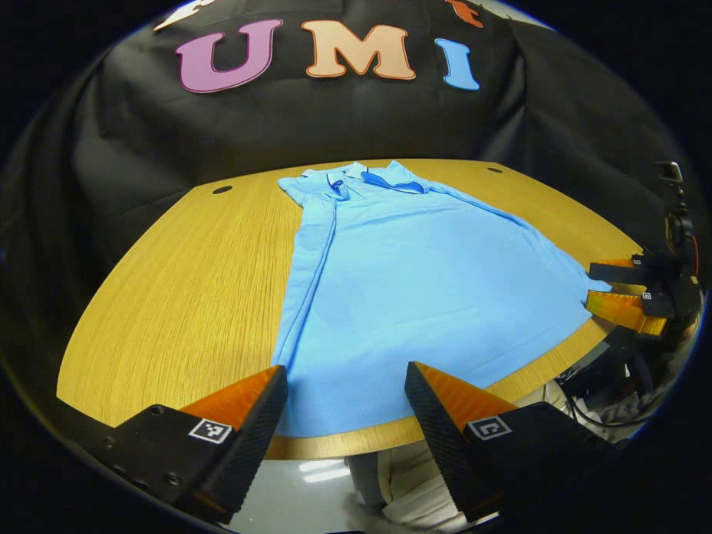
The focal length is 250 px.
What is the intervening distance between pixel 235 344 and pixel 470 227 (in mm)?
327

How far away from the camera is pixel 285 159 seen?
2.118 ft

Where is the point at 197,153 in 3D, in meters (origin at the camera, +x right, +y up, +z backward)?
(-0.459, 0.385, -0.539)

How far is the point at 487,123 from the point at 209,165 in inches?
37.26

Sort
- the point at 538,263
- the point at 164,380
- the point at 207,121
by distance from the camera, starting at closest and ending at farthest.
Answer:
the point at 164,380 → the point at 538,263 → the point at 207,121

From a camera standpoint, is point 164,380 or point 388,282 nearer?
point 164,380

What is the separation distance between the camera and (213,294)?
0.740 feet

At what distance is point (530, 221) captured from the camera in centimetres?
34.5

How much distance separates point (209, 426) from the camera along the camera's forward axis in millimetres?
59

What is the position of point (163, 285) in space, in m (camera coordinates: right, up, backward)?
(-0.238, -0.025, -0.234)

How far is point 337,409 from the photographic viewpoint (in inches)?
5.34

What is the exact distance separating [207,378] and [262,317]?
0.08 m

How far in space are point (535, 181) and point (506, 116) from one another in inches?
12.02

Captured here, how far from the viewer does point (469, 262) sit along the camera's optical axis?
25.4cm

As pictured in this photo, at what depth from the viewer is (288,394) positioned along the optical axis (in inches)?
5.64

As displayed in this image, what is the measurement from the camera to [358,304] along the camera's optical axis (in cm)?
21.2

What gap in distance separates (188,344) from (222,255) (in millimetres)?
150

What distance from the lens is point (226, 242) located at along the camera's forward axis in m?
0.31

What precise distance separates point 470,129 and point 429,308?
860 mm

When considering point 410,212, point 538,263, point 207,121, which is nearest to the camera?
point 538,263

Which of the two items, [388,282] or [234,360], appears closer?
[234,360]

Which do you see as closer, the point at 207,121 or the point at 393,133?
the point at 207,121

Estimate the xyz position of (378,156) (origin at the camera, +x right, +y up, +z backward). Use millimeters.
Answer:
(76, 403, -713)
